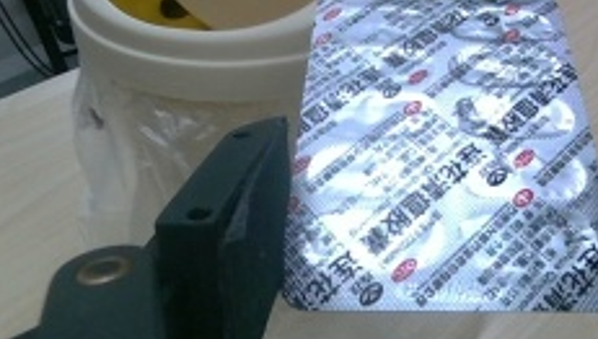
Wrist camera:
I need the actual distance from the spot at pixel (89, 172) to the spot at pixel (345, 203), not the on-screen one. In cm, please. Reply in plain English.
approx 17.3 cm

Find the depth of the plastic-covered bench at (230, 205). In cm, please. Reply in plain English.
I can't see the plastic-covered bench here.

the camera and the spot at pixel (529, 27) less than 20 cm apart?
yes

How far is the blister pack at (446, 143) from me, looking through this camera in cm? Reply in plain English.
It's about 9.9 cm away.

